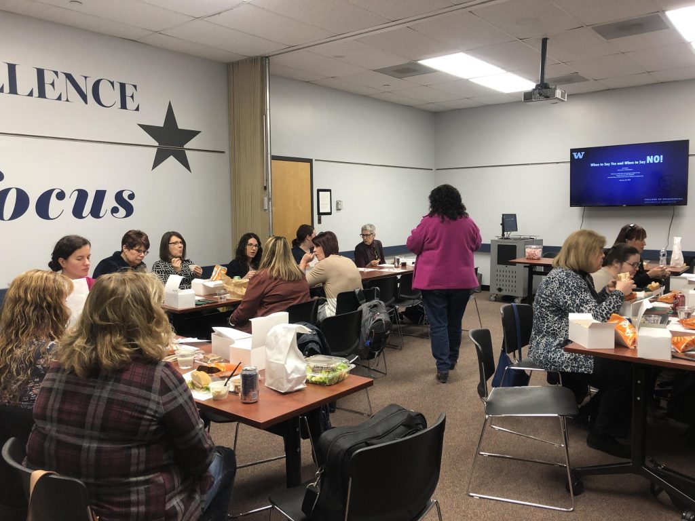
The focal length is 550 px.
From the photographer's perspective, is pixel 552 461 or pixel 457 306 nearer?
pixel 552 461

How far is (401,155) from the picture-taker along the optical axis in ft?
29.7

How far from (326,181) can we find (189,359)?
17.4ft

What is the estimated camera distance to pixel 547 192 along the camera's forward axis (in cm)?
868

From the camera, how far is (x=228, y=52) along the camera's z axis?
5840 mm

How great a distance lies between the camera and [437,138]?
9906 mm

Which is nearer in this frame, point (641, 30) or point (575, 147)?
point (641, 30)

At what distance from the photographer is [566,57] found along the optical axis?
6.21 meters

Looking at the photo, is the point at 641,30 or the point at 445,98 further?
the point at 445,98

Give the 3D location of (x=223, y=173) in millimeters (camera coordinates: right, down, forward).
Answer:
(-1450, -1021, 6398)

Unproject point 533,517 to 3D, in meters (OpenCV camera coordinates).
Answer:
(0.90, 1.24, 2.65)

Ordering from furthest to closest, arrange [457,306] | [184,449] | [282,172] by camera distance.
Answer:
[282,172], [457,306], [184,449]

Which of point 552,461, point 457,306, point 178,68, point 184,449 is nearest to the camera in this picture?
point 184,449

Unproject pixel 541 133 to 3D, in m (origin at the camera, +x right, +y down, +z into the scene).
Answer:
(3.06, -2.00, 8.63)

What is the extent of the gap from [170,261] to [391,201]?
4.62 meters

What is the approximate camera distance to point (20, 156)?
4.66 m

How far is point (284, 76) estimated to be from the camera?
6.87m

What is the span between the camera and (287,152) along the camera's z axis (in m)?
6.98

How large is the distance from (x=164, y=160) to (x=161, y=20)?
4.77 feet

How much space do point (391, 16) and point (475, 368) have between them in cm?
325

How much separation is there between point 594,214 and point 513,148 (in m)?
1.68

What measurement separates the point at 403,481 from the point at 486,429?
7.12 ft

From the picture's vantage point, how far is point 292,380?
7.38ft
